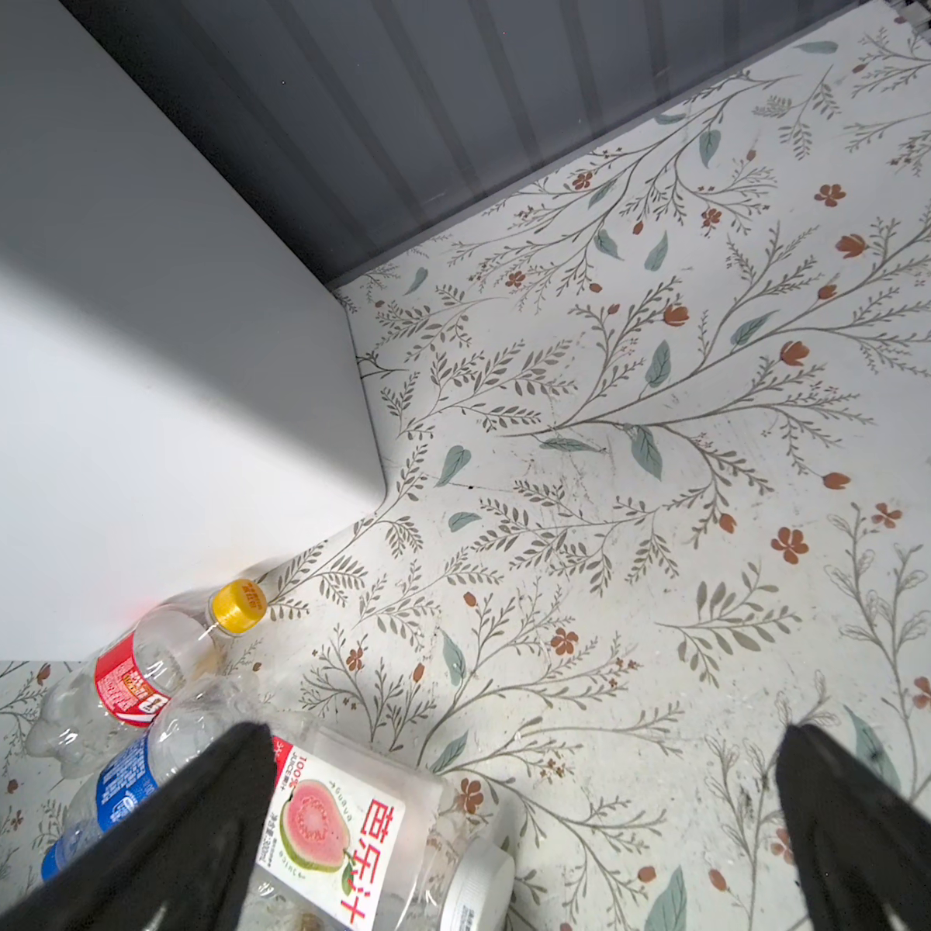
Input: Check whether the bin @ [50, 403] sits less than 10 cm away from the jaw tips.
Output: no
